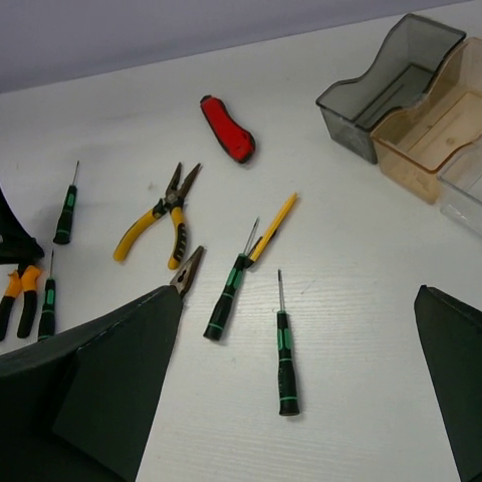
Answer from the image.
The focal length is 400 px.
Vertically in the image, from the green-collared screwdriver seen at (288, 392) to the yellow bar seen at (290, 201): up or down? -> Up
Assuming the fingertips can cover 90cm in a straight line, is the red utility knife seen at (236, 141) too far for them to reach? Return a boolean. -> False
